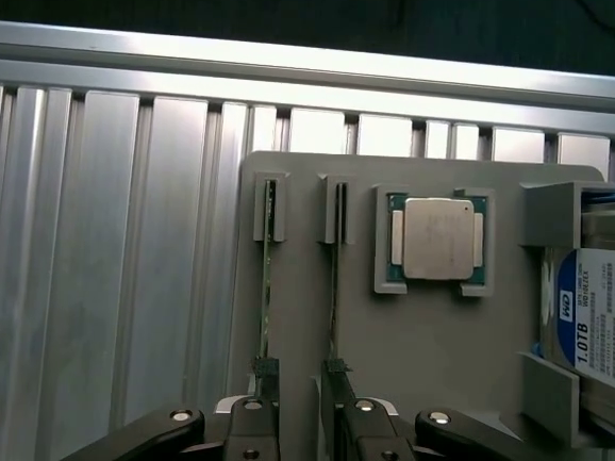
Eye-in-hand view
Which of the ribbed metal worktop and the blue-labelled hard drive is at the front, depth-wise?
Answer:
The blue-labelled hard drive.
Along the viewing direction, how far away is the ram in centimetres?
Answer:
Approx. 21.7 centimetres.
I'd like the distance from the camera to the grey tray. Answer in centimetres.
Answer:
Approx. 23.1 centimetres.
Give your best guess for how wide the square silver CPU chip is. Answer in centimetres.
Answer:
Approx. 3.8 centimetres.
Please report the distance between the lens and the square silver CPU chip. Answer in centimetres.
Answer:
Approx. 22.1 centimetres.
